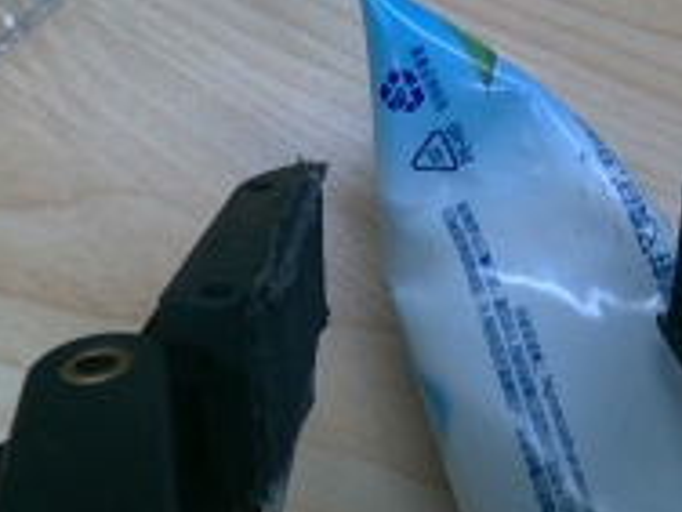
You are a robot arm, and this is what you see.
[request] How far do you reckon pixel 676,56 is from the white-and-blue tube at 524,310 (cm)?
[reply] 8.3 centimeters.
[request] What depth would a depth sensor at the camera report for pixel 676,56 (cm)?
[reply] 16.0 centimeters.
[request] Let me know whether the white-and-blue tube at 524,310 is farther from the camera than 8 centimeters. Answer yes or no.
[reply] Yes.
[request] Which of the two, pixel 23,328 or pixel 600,441, is further from the camera?
[reply] Pixel 23,328.
[request] Distance of pixel 571,390 from the lens (cm)?
[reply] 10.7 centimeters.
[request] Can you estimate how far pixel 444,237 is from pixel 600,441 (cm)?
[reply] 3.6 centimeters.
[request] How far is pixel 77,259 from me, looking through this camera (cm)?
[reply] 14.9 centimeters.
[request] How far away from the viewer does pixel 549,383 sit (cm)?
[reply] 10.9 centimeters.
